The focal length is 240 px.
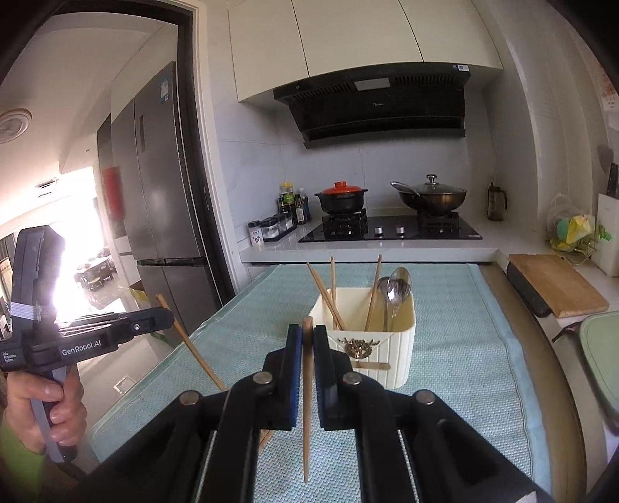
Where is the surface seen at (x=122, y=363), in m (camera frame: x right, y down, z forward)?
(-1.803, 0.937, 1.680)

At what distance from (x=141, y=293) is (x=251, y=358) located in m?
1.64

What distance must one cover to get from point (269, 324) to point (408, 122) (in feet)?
3.62

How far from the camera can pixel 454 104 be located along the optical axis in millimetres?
750

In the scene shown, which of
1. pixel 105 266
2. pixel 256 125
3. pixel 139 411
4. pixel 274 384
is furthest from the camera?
pixel 105 266

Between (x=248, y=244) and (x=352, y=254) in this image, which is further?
(x=248, y=244)

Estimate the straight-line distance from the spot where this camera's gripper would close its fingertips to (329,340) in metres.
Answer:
0.21

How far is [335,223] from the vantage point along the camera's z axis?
1.07 m

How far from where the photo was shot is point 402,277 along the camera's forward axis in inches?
14.48

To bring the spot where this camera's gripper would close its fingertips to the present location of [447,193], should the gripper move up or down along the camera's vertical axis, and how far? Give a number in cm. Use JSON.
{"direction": "up", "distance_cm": 32.6}

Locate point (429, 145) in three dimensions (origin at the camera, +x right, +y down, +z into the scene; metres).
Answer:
(0.661, -0.654, 1.023)

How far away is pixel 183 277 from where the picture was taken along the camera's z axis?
1.17 meters

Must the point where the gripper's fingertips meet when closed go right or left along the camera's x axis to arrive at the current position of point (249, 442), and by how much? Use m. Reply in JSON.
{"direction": "left", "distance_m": 0.017}

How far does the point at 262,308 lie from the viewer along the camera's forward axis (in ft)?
2.14

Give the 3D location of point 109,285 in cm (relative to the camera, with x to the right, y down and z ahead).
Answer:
(-403.2, 36.8, 363.6)

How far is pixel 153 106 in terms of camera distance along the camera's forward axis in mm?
826

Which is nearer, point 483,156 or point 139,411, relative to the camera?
point 139,411

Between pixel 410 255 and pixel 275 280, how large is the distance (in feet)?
1.53

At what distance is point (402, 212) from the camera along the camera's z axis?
1.23 m

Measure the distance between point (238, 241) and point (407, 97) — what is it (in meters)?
1.04

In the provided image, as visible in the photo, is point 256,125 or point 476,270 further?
point 256,125

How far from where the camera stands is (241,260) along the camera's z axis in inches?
40.56

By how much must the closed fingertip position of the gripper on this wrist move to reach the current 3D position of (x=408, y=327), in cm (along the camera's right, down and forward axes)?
(14.7, 5.0, 18.4)

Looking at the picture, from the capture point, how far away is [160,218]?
108.4 cm

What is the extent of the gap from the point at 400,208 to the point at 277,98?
0.86m

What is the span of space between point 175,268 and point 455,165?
5.353 feet

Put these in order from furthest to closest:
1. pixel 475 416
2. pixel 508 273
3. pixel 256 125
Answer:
pixel 256 125 → pixel 508 273 → pixel 475 416
